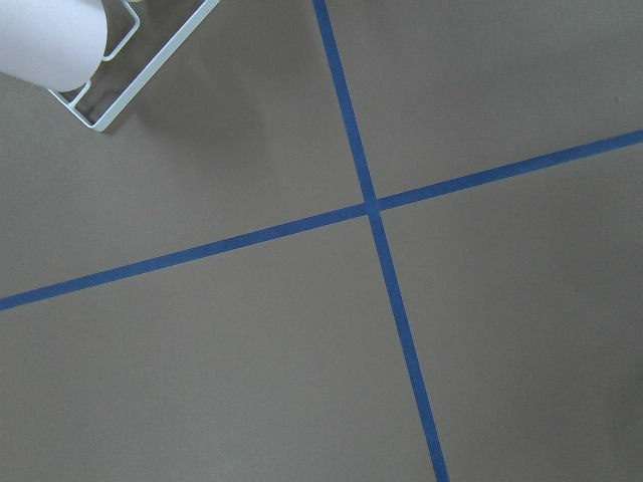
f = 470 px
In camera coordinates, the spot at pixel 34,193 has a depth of 39.8 cm.
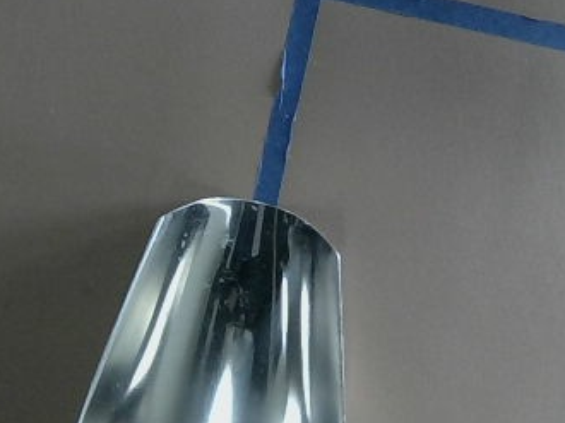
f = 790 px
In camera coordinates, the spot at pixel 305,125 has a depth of 32.2 cm.
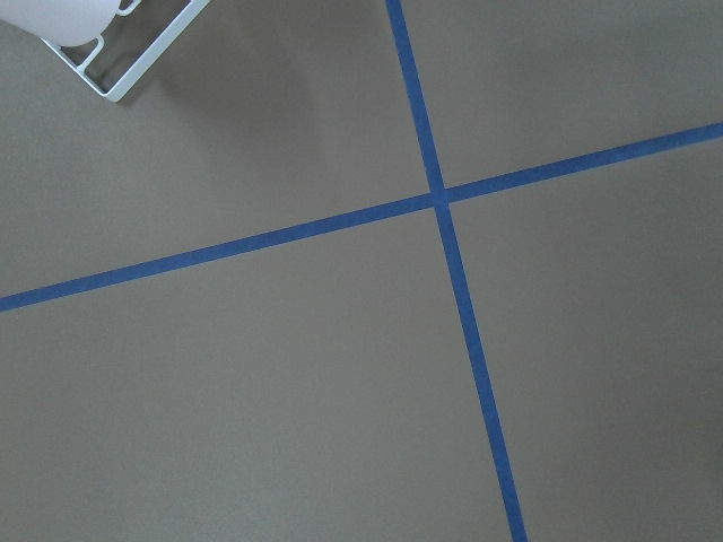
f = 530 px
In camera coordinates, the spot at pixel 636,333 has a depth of 34.9 cm.
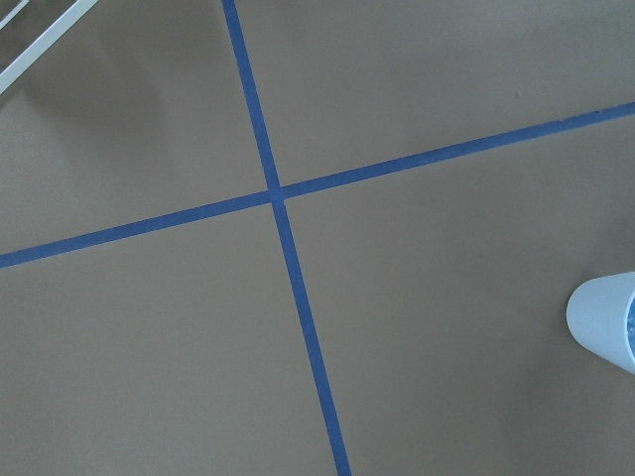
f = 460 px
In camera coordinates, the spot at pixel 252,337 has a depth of 35.0 cm.
